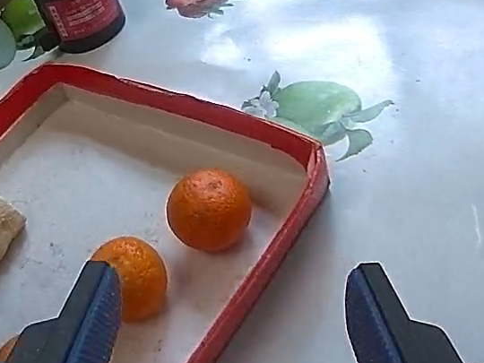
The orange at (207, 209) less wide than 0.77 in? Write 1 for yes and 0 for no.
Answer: 0
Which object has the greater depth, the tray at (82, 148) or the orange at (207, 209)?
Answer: the tray
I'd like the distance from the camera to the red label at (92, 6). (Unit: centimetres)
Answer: 38.1 cm
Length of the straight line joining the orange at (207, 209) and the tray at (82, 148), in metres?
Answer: 0.119 m
